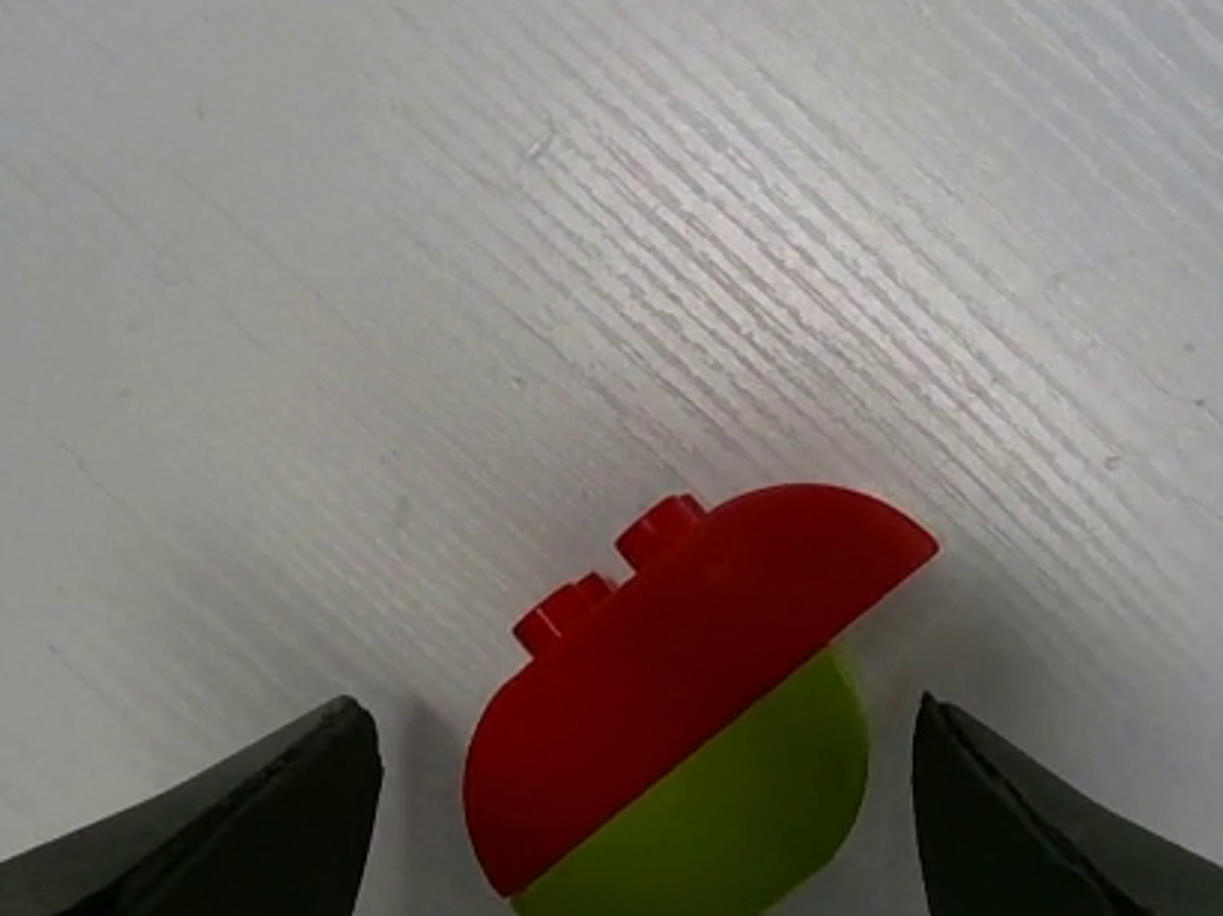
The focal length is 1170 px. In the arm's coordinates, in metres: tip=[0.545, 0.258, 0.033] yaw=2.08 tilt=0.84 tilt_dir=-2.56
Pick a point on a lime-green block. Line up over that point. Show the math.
Lime-green block: at (762, 804)
Where the gripper would land: (643, 726)
Offset right in the picture ≈ 0.015 m
Offset up in the picture ≈ -0.005 m
Picture right, in the arm's axes = (cos(yaw), sin(yaw)) = (cos(2.08), sin(2.08)) = (-0.487, 0.873)
Picture up, in the arm's axes = (-sin(yaw), cos(yaw)) = (-0.873, -0.487)
Move = offset right * picture right + offset up * picture up = 0.015 * (-0.487, 0.873) + (-0.005) * (-0.873, -0.487) = (-0.003, 0.016) m
Target = tip + move = (0.545, 0.258) + (-0.003, 0.016) = (0.542, 0.274) m
Length of the move = sqrt((-0.003)^2 + 0.016^2) = 0.016 m
Lined up before the move (within 0.02 m)? 0.016 < 0.02, so yes
